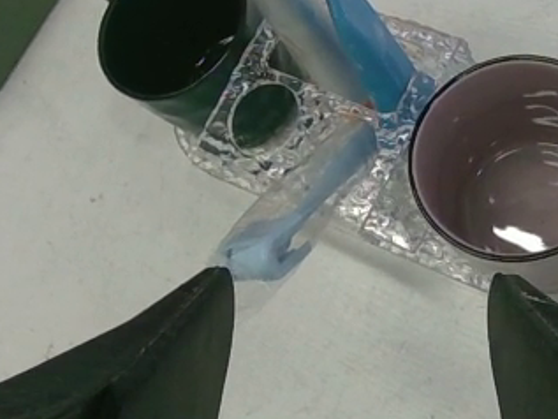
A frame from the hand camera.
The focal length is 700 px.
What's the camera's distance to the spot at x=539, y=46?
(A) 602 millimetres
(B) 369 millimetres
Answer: B
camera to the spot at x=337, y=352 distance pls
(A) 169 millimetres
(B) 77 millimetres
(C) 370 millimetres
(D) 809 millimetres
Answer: C
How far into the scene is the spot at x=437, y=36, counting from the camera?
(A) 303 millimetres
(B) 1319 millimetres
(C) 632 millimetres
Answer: A
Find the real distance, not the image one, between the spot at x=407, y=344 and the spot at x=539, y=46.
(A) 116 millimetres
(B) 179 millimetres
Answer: B
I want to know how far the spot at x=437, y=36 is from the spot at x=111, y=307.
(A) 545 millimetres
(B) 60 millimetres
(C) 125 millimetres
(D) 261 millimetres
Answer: D
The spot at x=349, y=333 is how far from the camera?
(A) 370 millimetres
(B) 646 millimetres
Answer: A
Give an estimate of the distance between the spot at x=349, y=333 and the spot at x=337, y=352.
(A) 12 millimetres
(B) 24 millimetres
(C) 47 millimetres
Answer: A
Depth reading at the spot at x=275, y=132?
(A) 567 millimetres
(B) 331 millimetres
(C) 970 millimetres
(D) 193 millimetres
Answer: B
